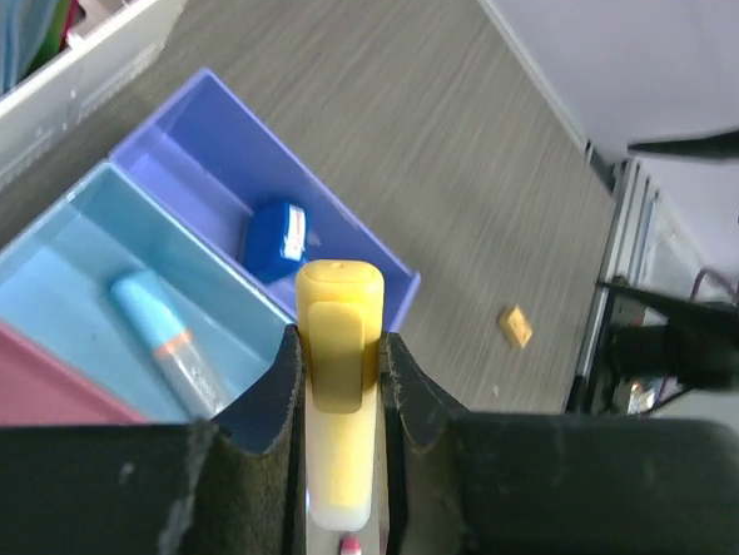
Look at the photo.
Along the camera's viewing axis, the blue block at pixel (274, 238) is 27.6 cm out.
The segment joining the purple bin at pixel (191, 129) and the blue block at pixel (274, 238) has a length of 8.1 cm.
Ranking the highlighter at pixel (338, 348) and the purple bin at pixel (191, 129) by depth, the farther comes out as the purple bin.
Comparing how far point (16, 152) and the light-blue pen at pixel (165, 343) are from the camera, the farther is the light-blue pen at pixel (165, 343).
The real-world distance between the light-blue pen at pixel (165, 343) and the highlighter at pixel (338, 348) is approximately 16.0 cm.
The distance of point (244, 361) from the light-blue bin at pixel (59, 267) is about 11.4 cm.
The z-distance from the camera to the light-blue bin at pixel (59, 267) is 24.8 cm.
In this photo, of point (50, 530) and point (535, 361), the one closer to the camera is point (50, 530).
